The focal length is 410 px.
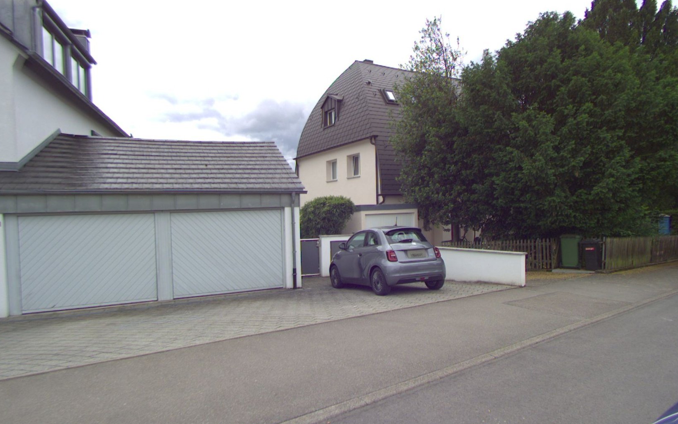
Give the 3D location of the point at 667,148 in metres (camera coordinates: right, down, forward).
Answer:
(9.20, -1.72, 11.78)

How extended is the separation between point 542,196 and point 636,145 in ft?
14.5

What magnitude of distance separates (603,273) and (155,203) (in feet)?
40.3

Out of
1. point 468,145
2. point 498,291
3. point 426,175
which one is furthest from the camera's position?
point 426,175

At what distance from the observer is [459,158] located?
15.0 meters

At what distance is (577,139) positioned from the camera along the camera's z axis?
1197 centimetres

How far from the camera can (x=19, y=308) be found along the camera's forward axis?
29.0 feet

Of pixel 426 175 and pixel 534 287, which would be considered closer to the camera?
pixel 534 287

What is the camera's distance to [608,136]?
11.5 meters

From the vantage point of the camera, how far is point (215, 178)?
10.8 m

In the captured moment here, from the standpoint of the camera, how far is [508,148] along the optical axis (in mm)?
13005

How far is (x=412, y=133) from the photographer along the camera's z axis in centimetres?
1608

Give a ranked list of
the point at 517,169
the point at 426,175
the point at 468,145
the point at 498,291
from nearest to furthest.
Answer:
the point at 498,291 < the point at 517,169 < the point at 468,145 < the point at 426,175

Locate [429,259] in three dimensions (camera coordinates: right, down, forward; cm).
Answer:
(196, 100, 903)

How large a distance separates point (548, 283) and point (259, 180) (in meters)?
7.68

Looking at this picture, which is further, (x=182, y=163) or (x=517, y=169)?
(x=517, y=169)

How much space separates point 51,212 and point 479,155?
40.2 feet

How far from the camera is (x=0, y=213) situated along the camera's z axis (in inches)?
340

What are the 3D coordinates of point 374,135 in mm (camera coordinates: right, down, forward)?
(1662, -3492, 19641)

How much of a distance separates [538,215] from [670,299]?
5108mm

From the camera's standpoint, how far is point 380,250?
9224 mm

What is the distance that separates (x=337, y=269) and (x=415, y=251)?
2885 mm
